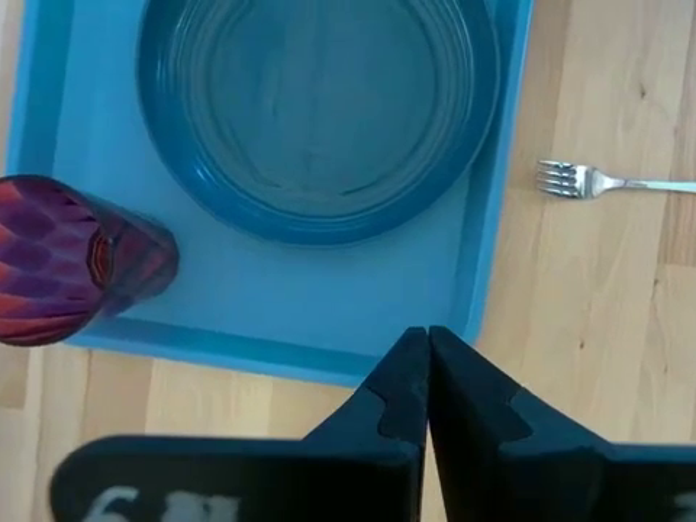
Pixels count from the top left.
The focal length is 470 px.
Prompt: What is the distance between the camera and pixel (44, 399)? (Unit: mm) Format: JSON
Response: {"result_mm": 376}

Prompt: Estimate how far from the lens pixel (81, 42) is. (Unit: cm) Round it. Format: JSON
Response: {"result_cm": 37}

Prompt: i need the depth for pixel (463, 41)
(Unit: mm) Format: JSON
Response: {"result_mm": 333}

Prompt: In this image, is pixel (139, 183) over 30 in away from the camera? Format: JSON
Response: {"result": false}

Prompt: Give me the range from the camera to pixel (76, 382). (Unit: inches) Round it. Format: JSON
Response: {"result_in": 15}

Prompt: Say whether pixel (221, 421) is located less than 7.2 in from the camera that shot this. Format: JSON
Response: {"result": false}

